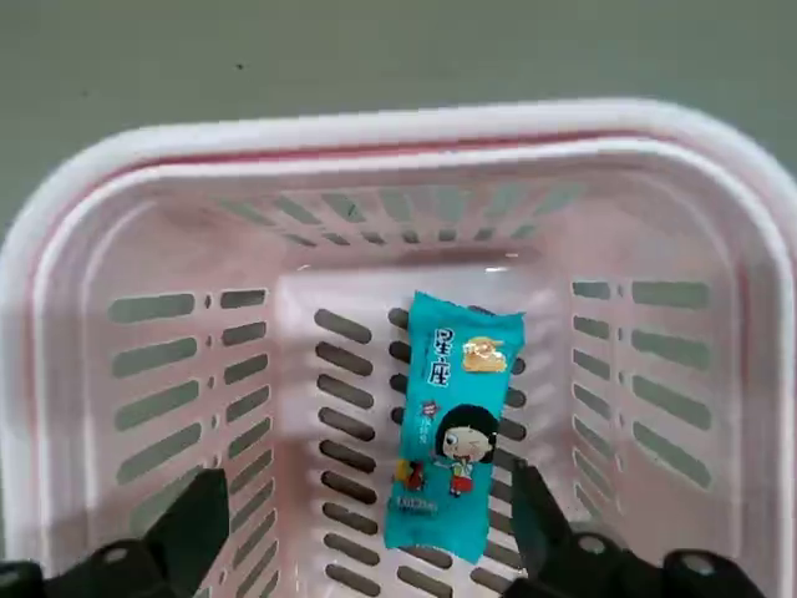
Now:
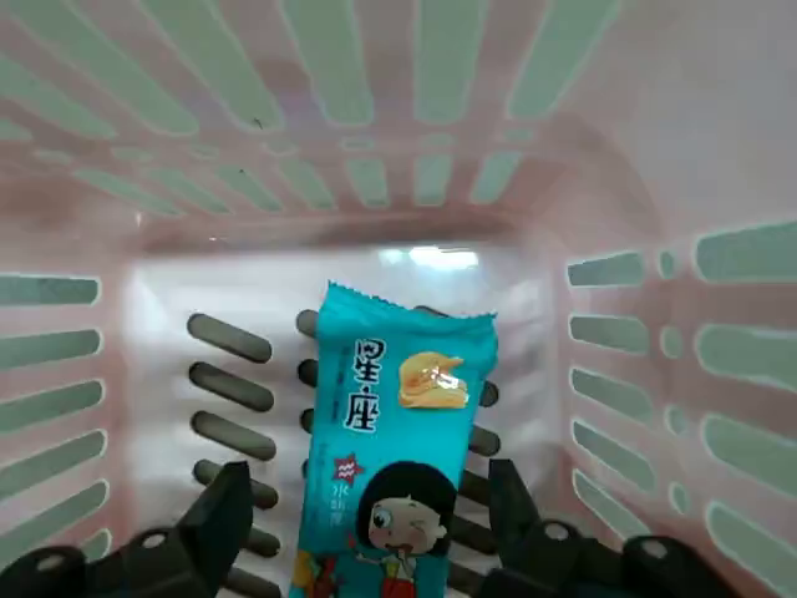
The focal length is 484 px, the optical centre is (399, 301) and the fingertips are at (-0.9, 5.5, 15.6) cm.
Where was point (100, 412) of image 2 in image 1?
[267, 374]
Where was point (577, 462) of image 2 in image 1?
[575, 410]
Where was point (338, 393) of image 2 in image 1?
[424, 361]
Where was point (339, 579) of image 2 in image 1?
[424, 477]
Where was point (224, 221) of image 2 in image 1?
[341, 250]
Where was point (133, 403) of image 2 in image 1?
[283, 368]
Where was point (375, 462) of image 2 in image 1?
[447, 404]
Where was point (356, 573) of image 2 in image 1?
[435, 473]
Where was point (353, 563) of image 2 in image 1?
[432, 467]
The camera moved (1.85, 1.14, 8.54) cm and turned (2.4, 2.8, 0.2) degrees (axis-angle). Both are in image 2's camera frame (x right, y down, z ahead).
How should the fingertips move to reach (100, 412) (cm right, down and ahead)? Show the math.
Match in image 1: (267, 374)
Lens distortion: small
With the camera's turn undone = (267, 374) rotated by (-2.4, -2.8, -0.2) degrees = (240, 397)
Parallax in x = 240 - 100 = 140 px
Pixels from centre = 240 - 399 = -159 px
Depth = (focal length * move right - pixels from centre * move ahead) / parallax = (484 * 1.85 - (-159) * 8.54) / 140 = (895.4 - (-1357.86)) / 140 = 2253.26 / 140 = 16.1 cm
Right of the camera ≈ -10.1 cm
Down from the camera ≈ 3.8 cm
From the fingertips = (right, down, depth) - fingertips = (-10.1, 3.8, 16.1) - (-0.9, 5.5, 15.6) = (-9.2, -1.7, 0.5) cm
Between the fingers? no
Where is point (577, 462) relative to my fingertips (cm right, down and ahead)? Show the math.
Match in image 1: (575, 410)
Lens distortion: small
With the camera's turn undone = (575, 410) rotated by (-2.4, -2.8, -0.2) degrees = (551, 429)
Parallax in y = 429 - 462 = -33 px
Pixels from centre = 429 - 301 = 128 px
Depth = (focal length * move down - pixels from centre * move ahead) / parallax = (484 * 1.14 - 128 * 8.54) / (-33) = (551.76 - 1093.12) / (-33) = -541.36 / (-33) = 16.4 cm
Right of the camera = (x - centre x) * depth / focal length = (577 - 399) * 16.4 / 484 = 6.0 cm
Down from the camera = (y - centre y) * depth / focal length = (462 - 301) * 16.4 / 484 = 5.5 cm
From the fingertips = (right, down, depth) - fingertips = (6.0, 5.5, 16.4) - (-0.9, 5.5, 15.6) = (6.9, 0.0, 0.8) cm
Between the fingers? no
